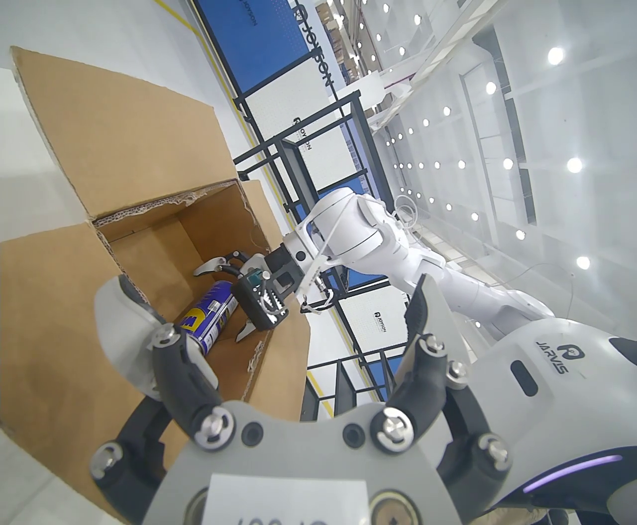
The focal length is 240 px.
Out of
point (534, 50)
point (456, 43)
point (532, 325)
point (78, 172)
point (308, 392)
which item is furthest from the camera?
point (456, 43)

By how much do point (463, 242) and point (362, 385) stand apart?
4198mm

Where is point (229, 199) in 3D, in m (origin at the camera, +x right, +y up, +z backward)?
(-0.140, 0.126, -0.442)

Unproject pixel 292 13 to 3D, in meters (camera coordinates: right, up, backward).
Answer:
(-0.129, 2.746, -2.398)

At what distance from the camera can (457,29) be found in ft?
10.534

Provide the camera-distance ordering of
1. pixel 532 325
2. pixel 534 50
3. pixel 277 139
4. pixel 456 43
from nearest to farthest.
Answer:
pixel 532 325 → pixel 277 139 → pixel 534 50 → pixel 456 43

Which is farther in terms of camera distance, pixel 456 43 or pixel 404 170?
pixel 404 170

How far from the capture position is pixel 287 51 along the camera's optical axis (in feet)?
8.399

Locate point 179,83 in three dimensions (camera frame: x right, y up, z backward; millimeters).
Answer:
(-1024, 1513, -1869)

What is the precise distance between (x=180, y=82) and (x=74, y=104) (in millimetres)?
2362

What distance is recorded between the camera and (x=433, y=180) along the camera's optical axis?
5710 millimetres

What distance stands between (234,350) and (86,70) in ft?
1.140

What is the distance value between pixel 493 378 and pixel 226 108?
10.403ft

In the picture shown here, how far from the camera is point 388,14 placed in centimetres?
395.4

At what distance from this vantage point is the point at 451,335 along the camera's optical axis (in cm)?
9.0

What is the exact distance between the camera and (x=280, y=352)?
365mm

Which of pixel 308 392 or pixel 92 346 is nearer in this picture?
pixel 92 346

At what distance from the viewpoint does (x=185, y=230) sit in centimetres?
47.9

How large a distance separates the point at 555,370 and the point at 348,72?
4.762 metres

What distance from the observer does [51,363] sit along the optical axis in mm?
102

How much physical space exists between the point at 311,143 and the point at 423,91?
12.505ft

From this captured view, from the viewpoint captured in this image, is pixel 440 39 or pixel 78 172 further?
pixel 440 39

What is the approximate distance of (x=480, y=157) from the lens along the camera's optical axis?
14.367ft
